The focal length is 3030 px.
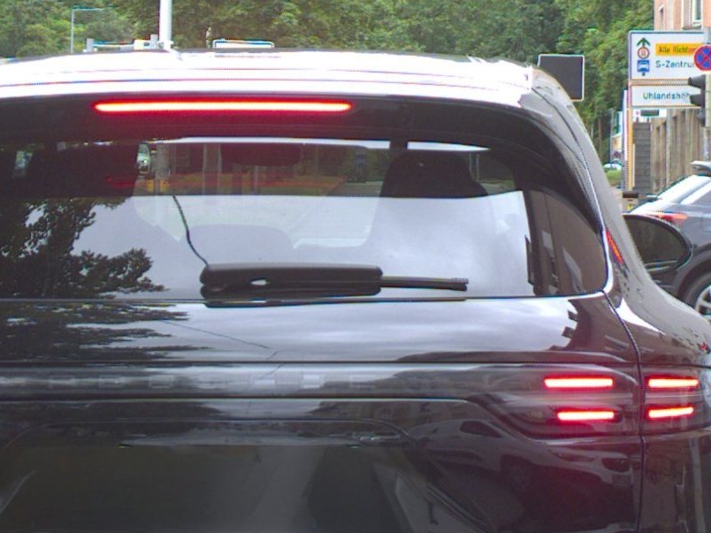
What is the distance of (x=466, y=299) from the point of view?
497cm

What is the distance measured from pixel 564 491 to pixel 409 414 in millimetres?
293

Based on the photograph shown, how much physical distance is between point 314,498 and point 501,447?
0.31 metres

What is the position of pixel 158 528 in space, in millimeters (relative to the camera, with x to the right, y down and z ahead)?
(-316, 417, 4875)

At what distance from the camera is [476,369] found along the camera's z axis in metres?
4.89

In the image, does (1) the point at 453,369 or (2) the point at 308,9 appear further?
(2) the point at 308,9

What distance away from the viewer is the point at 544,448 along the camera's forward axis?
16.1 feet

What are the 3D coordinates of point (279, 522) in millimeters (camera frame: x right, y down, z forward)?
(-124, 411, 4916)

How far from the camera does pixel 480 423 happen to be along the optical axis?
191 inches

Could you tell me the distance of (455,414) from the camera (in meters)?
4.86

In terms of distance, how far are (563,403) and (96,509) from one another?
0.78 metres

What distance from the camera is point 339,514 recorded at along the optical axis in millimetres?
4880

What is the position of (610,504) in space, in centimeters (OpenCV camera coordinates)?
(42, 39, 496)

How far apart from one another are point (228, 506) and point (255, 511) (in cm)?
7

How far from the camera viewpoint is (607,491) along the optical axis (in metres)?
5.01

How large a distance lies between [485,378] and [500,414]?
0.25 ft

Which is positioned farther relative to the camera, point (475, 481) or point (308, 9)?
point (308, 9)

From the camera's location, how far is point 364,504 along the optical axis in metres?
4.88

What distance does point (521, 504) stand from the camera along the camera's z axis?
194 inches

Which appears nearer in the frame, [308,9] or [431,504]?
[431,504]

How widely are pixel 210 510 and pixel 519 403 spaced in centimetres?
53
